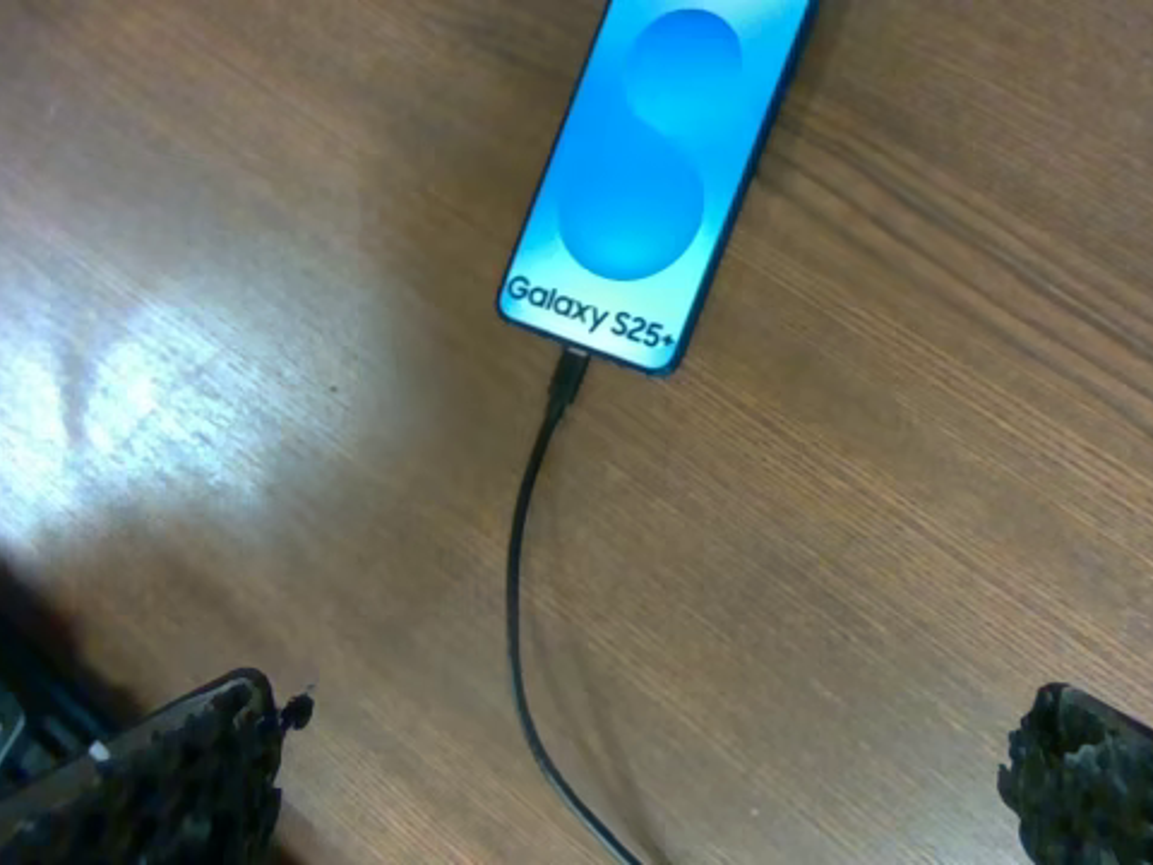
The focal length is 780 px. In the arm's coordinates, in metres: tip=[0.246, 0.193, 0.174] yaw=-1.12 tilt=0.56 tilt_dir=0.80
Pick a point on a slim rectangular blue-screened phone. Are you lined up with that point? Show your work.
Slim rectangular blue-screened phone: pixel (690, 68)
Going straight down, the gripper lands at: (769, 577)
Offset right in the picture ~ -0.026 m
Offset up in the picture ~ 0.183 m
Picture right, in the arm's axes = (cos(yaw), sin(yaw)) = (cos(-1.12), sin(-1.12)) = (0.436, -0.900)
Picture up, in the arm's axes = (-sin(yaw), cos(yaw)) = (0.900, 0.436)
Move = offset right * picture right + offset up * picture up = -0.026 * (0.436, -0.900) + 0.183 * (0.900, 0.436) = (0.153, 0.103) m
New position = tip + move = (0.246, 0.193) + (0.153, 0.103) = (0.399, 0.296) m
Distance to move = sqrt(0.153**2 + 0.103**2) = 0.184 m
Lined up (within 0.02 m)? 0.184 >= 0.02, so no
